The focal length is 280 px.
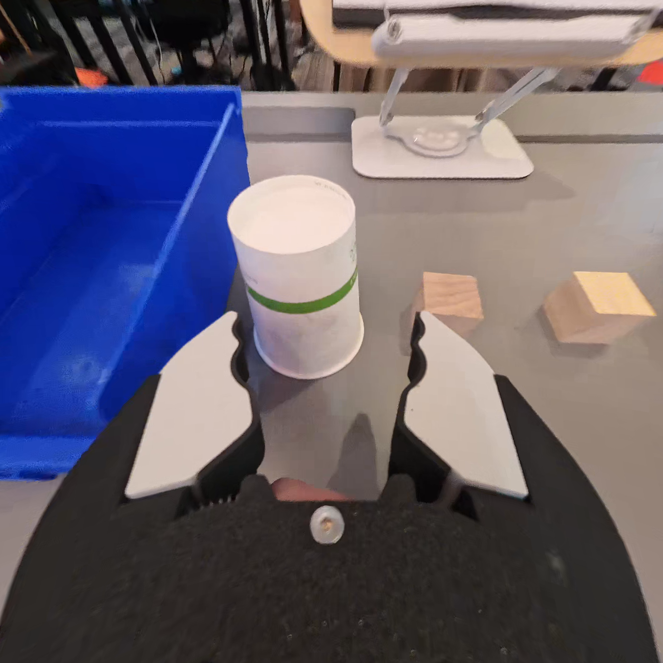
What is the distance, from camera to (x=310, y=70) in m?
2.579

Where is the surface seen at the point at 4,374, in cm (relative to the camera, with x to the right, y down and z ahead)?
(-24.5, 3.2, 20.8)

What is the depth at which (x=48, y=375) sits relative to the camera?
207mm

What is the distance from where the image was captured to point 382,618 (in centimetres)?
3.9

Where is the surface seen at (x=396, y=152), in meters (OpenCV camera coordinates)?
(0.087, -0.239, 0.371)

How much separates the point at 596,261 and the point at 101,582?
1.255 feet

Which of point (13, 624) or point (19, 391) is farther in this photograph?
point (19, 391)

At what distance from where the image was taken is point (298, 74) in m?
2.530

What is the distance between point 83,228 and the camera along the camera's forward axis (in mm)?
296

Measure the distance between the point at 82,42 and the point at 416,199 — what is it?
300.7 centimetres

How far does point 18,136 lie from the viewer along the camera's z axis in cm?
25.0

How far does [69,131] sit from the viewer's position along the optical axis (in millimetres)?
263

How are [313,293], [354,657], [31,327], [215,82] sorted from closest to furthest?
[354,657]
[313,293]
[31,327]
[215,82]

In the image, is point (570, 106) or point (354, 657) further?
point (570, 106)

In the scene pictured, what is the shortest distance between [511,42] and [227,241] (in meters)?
0.276

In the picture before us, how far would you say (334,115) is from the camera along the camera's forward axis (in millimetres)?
444

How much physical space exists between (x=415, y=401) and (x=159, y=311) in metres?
0.119

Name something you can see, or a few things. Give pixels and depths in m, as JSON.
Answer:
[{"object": "upside-down paper cup", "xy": [299, 276], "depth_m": 0.132}, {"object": "blue bin", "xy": [107, 251], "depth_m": 0.277}]
